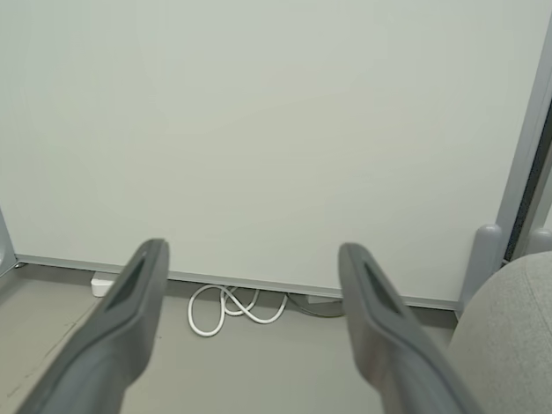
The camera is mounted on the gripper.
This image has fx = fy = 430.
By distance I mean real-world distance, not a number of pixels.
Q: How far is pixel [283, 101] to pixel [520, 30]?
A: 0.335 metres
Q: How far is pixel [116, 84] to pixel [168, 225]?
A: 0.266 metres
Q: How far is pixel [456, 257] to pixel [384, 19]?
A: 0.406 metres
